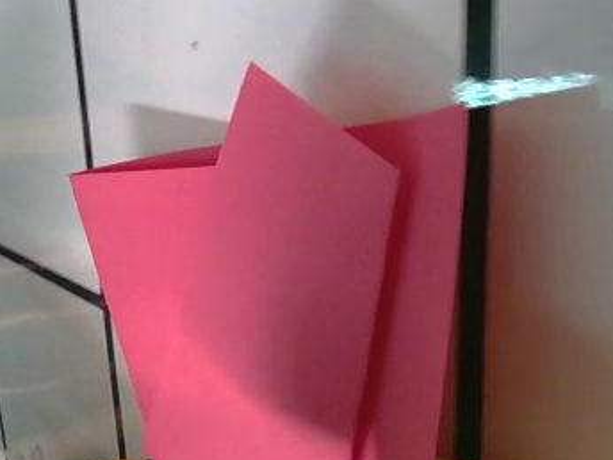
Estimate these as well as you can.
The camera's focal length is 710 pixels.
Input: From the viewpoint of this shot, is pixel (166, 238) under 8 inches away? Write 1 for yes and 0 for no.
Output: 1
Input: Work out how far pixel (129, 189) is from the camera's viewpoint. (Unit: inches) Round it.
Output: 5
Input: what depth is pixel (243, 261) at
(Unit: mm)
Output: 93
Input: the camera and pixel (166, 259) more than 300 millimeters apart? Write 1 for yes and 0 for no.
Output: 0
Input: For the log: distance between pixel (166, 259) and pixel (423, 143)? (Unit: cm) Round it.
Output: 6
